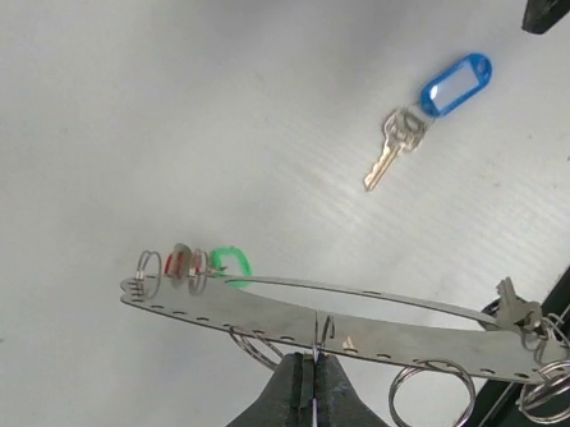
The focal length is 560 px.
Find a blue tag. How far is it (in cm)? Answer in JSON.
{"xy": [459, 82], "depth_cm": 33.5}
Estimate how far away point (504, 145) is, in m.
0.34
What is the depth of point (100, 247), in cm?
34.0
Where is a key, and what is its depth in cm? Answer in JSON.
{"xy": [403, 127], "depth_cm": 33.8}
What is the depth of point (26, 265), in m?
0.34
